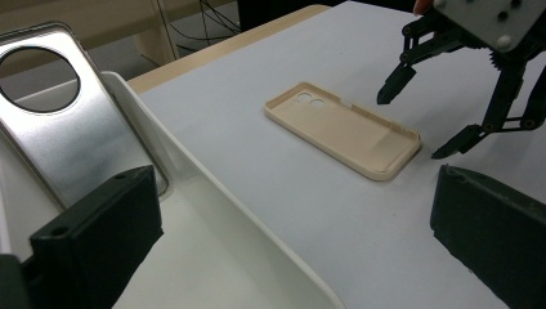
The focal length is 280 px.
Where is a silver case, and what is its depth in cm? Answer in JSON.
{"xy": [66, 135], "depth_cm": 22.7}
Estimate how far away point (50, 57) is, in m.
1.30
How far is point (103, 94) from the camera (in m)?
0.24
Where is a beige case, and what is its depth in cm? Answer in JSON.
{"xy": [341, 133], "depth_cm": 31.2}
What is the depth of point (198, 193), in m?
0.20
